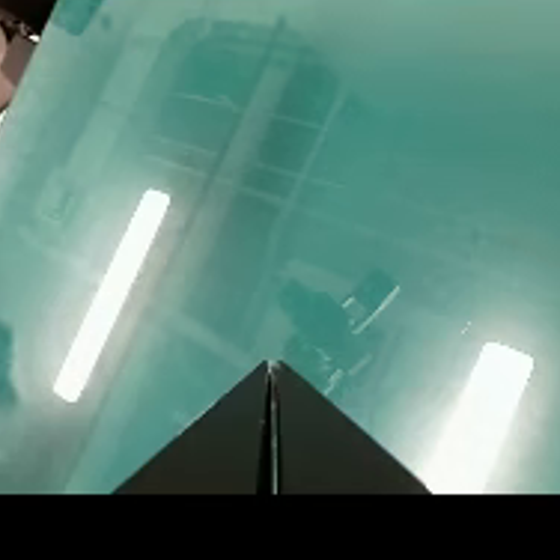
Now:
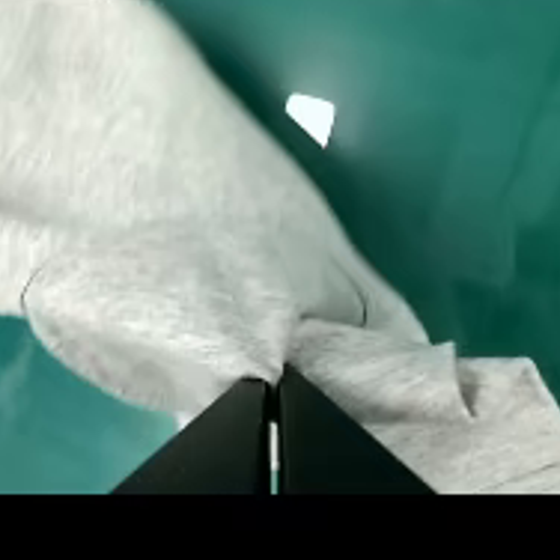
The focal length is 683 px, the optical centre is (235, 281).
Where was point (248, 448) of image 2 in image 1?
on the gripper
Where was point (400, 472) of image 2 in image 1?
on the gripper
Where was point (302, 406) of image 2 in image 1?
on the gripper
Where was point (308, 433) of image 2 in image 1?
on the gripper
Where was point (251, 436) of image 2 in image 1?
on the gripper
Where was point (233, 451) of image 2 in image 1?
on the gripper
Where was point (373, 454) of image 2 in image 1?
on the gripper
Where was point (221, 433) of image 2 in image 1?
on the gripper
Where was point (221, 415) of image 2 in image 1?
on the gripper
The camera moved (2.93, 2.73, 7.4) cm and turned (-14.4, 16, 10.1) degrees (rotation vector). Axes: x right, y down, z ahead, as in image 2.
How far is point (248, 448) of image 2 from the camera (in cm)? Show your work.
Match in image 1: it moves with the camera, so can't triangulate
Estimated depth ≈ 12.0 cm
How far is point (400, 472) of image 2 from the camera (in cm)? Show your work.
Match in image 1: it moves with the camera, so can't triangulate
Estimated depth ≈ 11.2 cm
